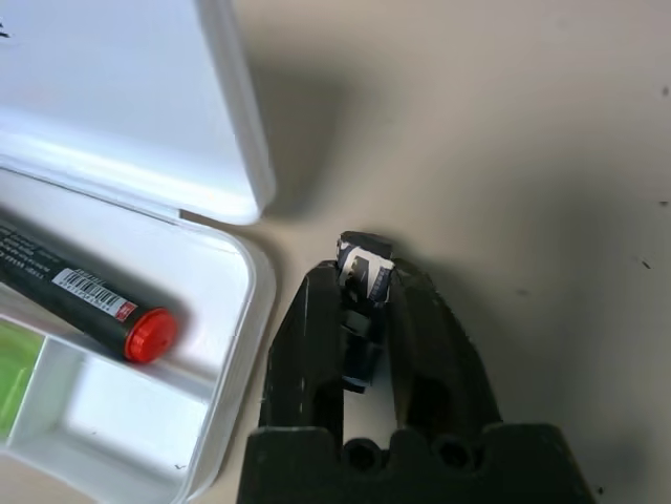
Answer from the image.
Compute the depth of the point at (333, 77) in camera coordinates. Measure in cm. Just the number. 12.8
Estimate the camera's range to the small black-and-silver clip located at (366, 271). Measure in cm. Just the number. 10.4
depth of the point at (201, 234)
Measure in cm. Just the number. 12.4
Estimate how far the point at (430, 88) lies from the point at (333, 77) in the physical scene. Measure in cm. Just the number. 3.0
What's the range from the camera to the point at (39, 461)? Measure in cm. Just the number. 12.2
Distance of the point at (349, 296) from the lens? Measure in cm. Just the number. 10.6
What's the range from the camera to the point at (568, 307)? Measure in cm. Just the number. 10.5
